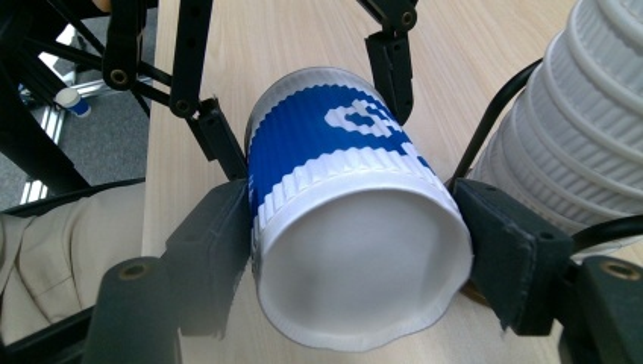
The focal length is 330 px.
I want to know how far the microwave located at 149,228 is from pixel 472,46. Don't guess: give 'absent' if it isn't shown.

absent

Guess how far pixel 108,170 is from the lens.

roughly 109.0 centimetres

